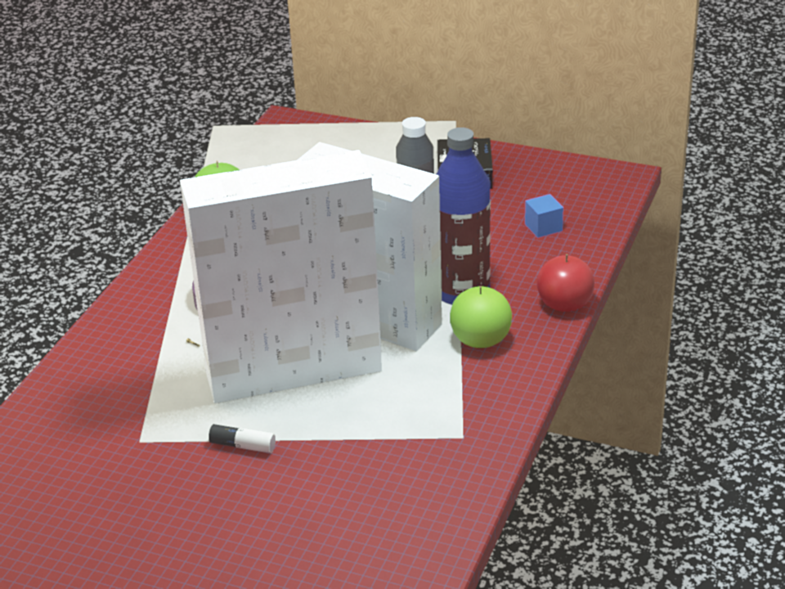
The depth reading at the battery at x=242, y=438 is one hundred sixty-six centimetres.
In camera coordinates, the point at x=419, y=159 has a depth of two hundred centimetres.
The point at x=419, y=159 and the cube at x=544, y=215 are eighteen centimetres apart.
